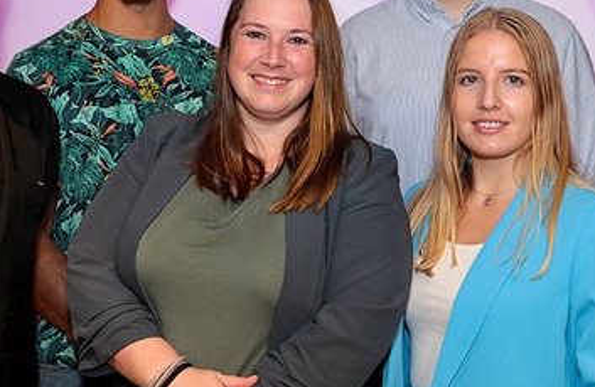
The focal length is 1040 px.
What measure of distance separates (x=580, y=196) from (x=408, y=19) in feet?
4.16

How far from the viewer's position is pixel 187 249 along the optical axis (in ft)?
6.75

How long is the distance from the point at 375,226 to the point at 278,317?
0.26 m

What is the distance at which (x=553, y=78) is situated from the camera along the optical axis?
2104 millimetres

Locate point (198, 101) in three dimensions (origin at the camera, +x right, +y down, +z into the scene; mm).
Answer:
(-285, -264, 2994)

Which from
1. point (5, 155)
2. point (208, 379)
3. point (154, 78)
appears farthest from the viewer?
point (154, 78)

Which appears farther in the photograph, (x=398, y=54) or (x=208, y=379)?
(x=398, y=54)

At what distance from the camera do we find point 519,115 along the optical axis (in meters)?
2.10

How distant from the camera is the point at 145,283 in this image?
208cm

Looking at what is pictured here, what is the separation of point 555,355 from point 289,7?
871 millimetres

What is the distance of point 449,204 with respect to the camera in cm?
219

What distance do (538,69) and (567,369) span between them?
23.3 inches

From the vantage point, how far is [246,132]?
7.35 ft

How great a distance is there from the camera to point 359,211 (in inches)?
80.9

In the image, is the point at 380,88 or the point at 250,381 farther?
the point at 380,88

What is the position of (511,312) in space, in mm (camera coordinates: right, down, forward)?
(406, 224, 1994)

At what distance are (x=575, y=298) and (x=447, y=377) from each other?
0.29m

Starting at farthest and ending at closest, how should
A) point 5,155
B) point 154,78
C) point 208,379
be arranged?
1. point 154,78
2. point 5,155
3. point 208,379

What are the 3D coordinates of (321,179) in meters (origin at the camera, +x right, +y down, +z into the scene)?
(0.05, -0.03, 2.08)

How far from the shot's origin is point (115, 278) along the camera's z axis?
2.09m

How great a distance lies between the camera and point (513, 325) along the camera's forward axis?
2.00 m

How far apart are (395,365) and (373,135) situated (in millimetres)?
1056

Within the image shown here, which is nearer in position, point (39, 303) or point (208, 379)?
point (208, 379)
